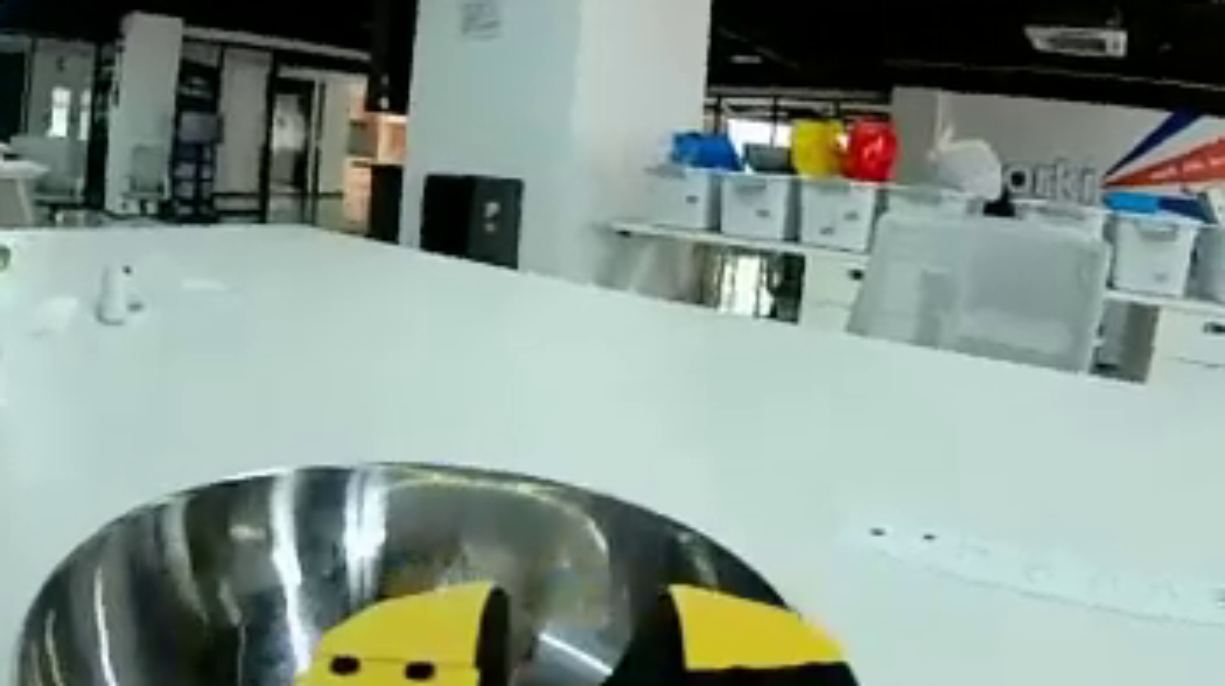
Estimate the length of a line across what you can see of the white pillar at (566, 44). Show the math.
Actual size ≈ 134.3 cm
Edges: (419, 32), (705, 57)
Size in the image = √((705 − 419)² + (57 − 32)²) = 287 px
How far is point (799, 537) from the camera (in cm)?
40.4
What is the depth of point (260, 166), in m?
5.663
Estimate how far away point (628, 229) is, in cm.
277.1
